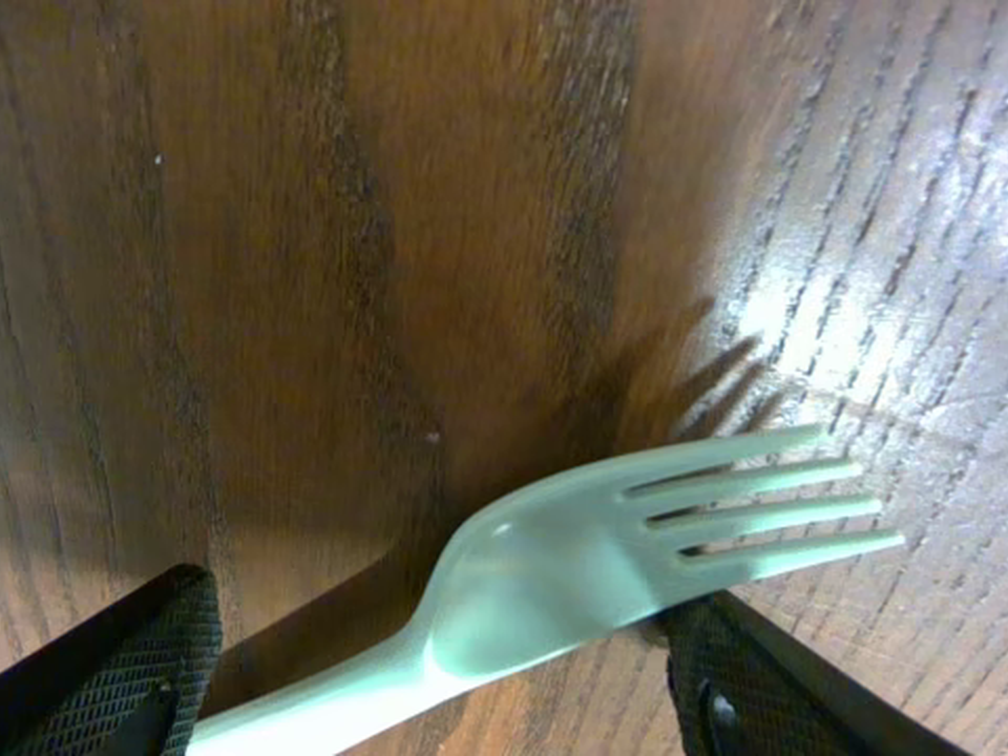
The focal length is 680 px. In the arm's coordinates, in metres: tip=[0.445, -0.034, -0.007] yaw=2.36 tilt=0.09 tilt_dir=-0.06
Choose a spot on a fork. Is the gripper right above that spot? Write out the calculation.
Fork: pixel (578, 557)
Where the gripper would land: (437, 624)
Gap right in the picture ≈ 0.018 m
Gap up in the picture ≈ 0.015 m
Picture right, in the arm's axes = (cos(yaw), sin(yaw)) = (cos(2.36), sin(2.36)) = (-0.710, 0.704)
Picture up, in the arm's axes = (-sin(yaw), cos(yaw)) = (-0.704, -0.710)
Move = gap right · picture right + gap up · picture up = 0.018 · (-0.710, 0.704) + 0.015 · (-0.704, -0.710) = (-0.023, 0.002) m
Goal = tip + move = (0.445, -0.034) + (-0.023, 0.002) = (0.422, -0.032) m
Distance to move = √((-0.023)² + 0.002²) = 0.023 m
Lined up (within 0.02 m)? 0.023 ≥ 0.02, so no
